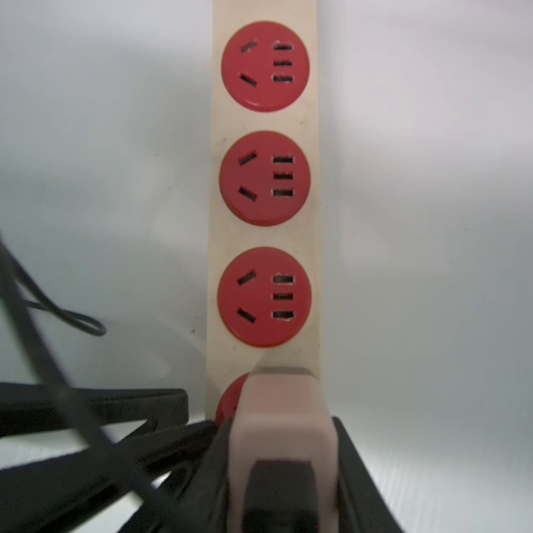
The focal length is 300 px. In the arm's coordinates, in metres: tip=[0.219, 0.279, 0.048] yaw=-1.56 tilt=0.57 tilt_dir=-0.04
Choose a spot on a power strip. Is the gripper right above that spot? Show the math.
Power strip: pixel (265, 117)
Going straight down, the gripper lands at: (282, 433)
Error right in the image ~ -0.008 m
Error up in the image ~ 0.109 m
Image right, in the arm's axes = (cos(yaw), sin(yaw)) = (cos(-1.56), sin(-1.56)) = (0.011, -1.000)
Image up, in the arm's axes = (-sin(yaw), cos(yaw)) = (1.000, 0.011)
Move = error right * image right + error up * image up = -0.008 * (0.011, -1.000) + 0.109 * (1.000, 0.011) = (0.109, 0.009) m
Target = tip + move = (0.219, 0.279) + (0.109, 0.009) = (0.328, 0.288) m
Distance to move = sqrt(0.109**2 + 0.009**2) = 0.109 m
Lined up (within 0.02 m)? 0.109 >= 0.02, so no
